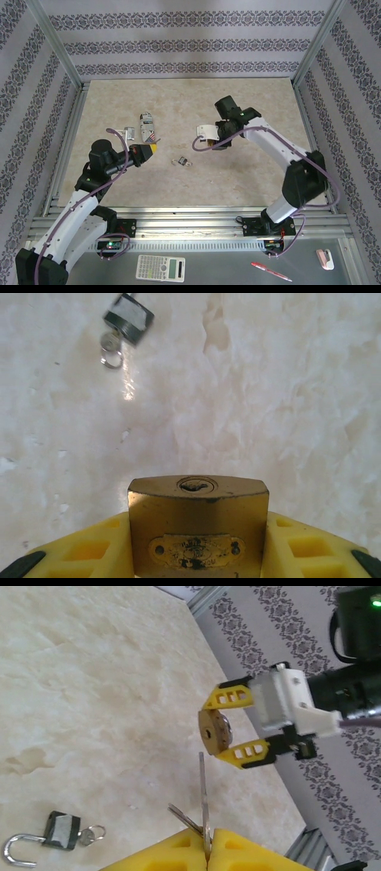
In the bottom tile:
What distance separates the brass padlock @ (215, 730) from the camera?
(A) 19.3cm
(B) 31.0cm
Answer:
(B) 31.0cm
Estimate the distance between the camera and the surface at (77, 804).
(A) 32.3cm
(B) 20.5cm
Answer:
(A) 32.3cm
I need the depth offset of the surface at (96, 730) relative to the surface at (245, 842), please.
(A) 17.8cm
(B) 31.3cm
Answer:
(B) 31.3cm
Say the depth of the surface at (99, 787).
(A) 4.8cm
(B) 35.5cm
(C) 18.3cm
(D) 9.4cm
Answer:
(B) 35.5cm
Compute the depth of the surface at (328, 636) in camera coordinates.
(A) 36.8cm
(B) 73.5cm
Answer:
(B) 73.5cm
How far back from the lens is the surface at (162, 654)?
(A) 62.8cm
(B) 43.0cm
Answer:
(A) 62.8cm
